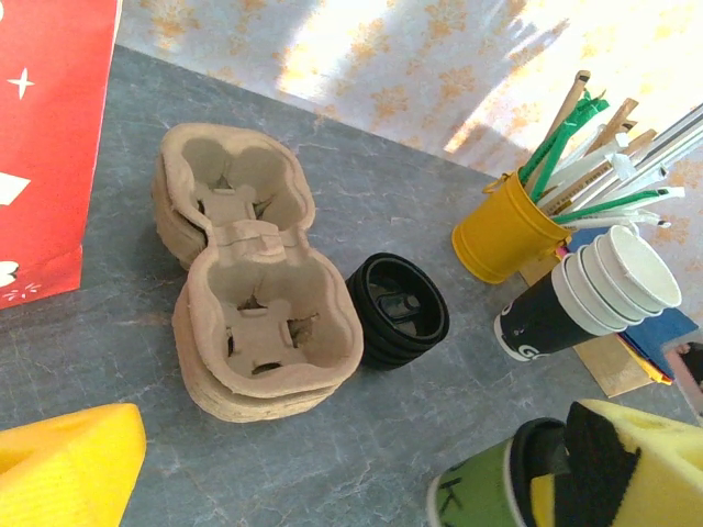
Q1. If I'm looking through this camera, how far away is the surface at <57, 131> (centimetres)?
A1. 17.9 cm.

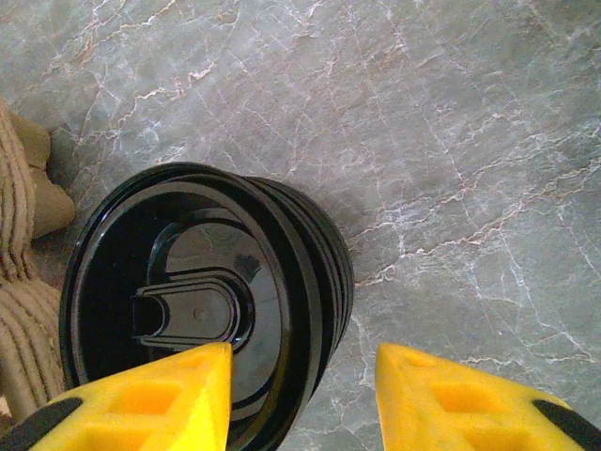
Q2. If I'm looking through this camera, how far away is the surface at <541, 129> (centimetres)?
A2. 14.0 cm.

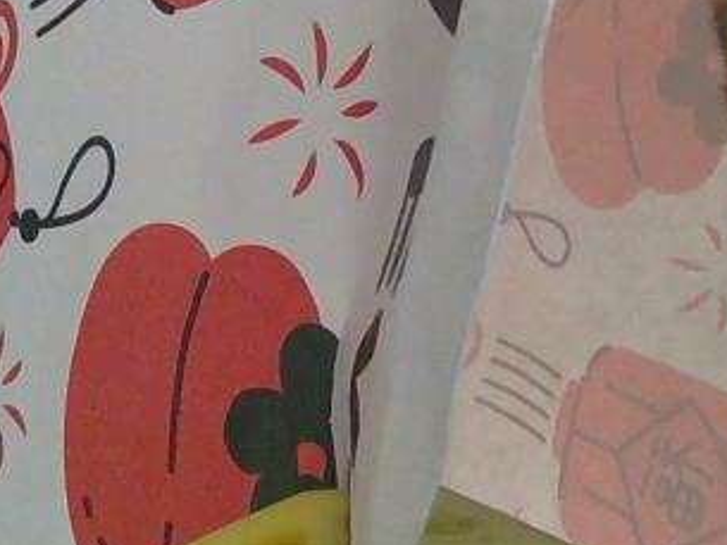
Q3. If I'm looking through this camera, how far away is the surface at <13, 439> (centimetres)?
A3. 16.6 cm.

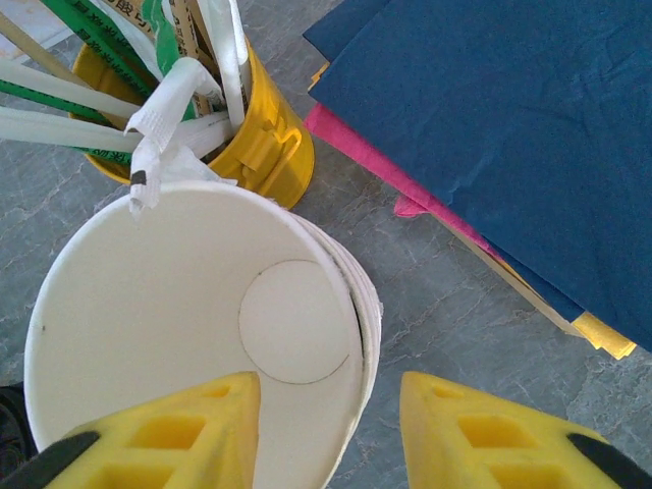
Q4. If I'm looking through this camera, how far away is the surface at <428, 330> (centimetres)?
A4. 25.6 cm.

